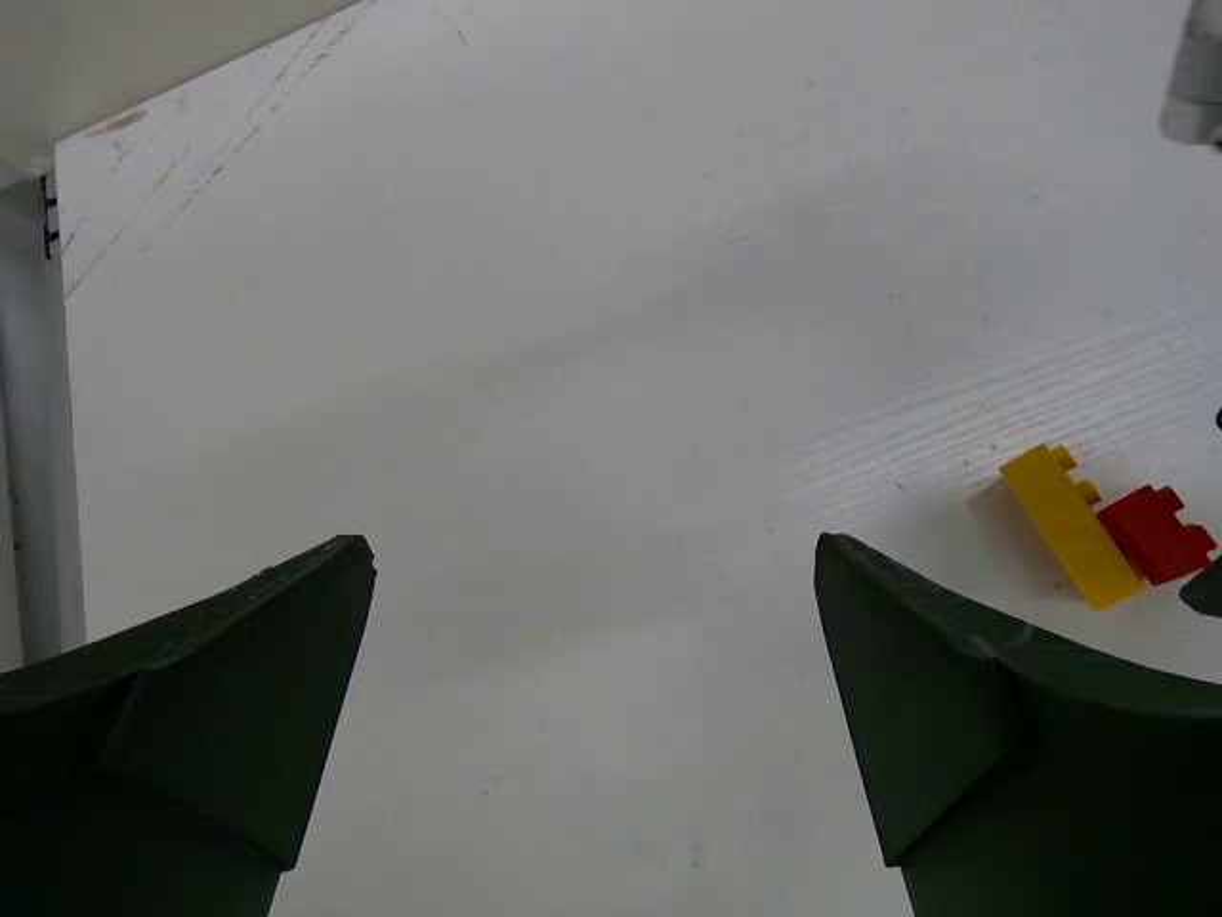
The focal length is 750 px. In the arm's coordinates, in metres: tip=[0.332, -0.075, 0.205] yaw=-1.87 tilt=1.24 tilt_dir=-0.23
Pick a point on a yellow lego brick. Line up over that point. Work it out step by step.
Yellow lego brick: at (1058, 505)
Where the gripper would land: (699, 648)
Gap right in the picture ~ 0.143 m
Gap up in the picture ~ 0.045 m
Picture right, in the arm's axes = (cos(yaw), sin(yaw)) = (cos(-1.87), sin(-1.87)) = (-0.295, -0.956)
Picture up, in the arm's axes = (-sin(yaw), cos(yaw)) = (0.956, -0.295)
Move = gap right * picture right + gap up * picture up = 0.143 * (-0.295, -0.956) + 0.045 * (0.956, -0.295) = (0.001, -0.150) m
Goal = tip + move = (0.332, -0.075) + (0.001, -0.150) = (0.333, -0.225) m
Length of the move = sqrt(0.001**2 + (-0.150)**2) = 0.150 m
Lined up before the move (within 0.02 m)? 0.150 >= 0.02, so no
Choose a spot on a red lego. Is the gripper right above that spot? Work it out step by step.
Red lego: at (1169, 549)
Where the gripper would land: (699, 648)
Gap right in the picture ~ 0.169 m
Gap up in the picture ~ 0.023 m
Picture right, in the arm's axes = (cos(yaw), sin(yaw)) = (cos(-1.87), sin(-1.87)) = (-0.295, -0.956)
Picture up, in the arm's axes = (-sin(yaw), cos(yaw)) = (0.956, -0.295)
Move = gap right * picture right + gap up * picture up = 0.169 * (-0.295, -0.956) + 0.023 * (0.956, -0.295) = (-0.028, -0.168) m
Goal = tip + move = (0.332, -0.075) + (-0.028, -0.168) = (0.304, -0.243) m
Length of the move = sqrt((-0.028)**2 + (-0.168)**2) = 0.170 m
Lined up (within 0.02 m)? 0.170 >= 0.02, so no
